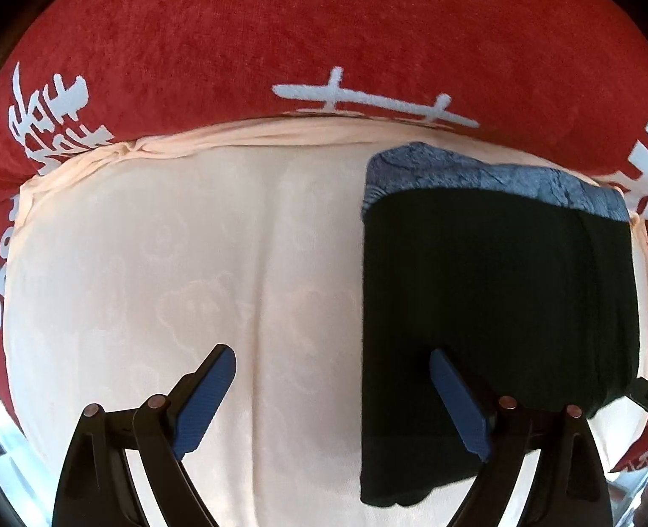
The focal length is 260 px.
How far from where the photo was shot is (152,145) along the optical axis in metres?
0.22

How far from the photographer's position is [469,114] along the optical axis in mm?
163

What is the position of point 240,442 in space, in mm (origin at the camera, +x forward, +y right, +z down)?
(178, -72, 151)

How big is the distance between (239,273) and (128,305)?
123 millimetres

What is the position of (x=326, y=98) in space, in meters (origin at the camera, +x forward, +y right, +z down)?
(0.166, 0.001, -0.122)

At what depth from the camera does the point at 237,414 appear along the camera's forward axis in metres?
0.18

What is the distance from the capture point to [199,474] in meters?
0.17

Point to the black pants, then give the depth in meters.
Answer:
[490, 291], 0.124 meters

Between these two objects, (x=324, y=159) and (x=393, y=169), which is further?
(x=324, y=159)

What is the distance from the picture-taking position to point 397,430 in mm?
107

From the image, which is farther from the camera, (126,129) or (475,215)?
(126,129)

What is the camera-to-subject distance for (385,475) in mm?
99

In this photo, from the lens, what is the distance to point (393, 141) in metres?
0.23

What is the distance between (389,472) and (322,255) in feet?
0.53

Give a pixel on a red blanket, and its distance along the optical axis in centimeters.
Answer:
(329,48), 12.8 centimeters

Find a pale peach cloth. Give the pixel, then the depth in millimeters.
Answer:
(159, 261), 208 millimeters

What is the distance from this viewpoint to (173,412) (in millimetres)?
62

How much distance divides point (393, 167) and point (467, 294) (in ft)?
0.30

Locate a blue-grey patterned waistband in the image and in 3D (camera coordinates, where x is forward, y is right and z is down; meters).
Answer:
(490, 178), at (0.140, 0.108, -0.056)

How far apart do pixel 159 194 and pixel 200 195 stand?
0.05 meters
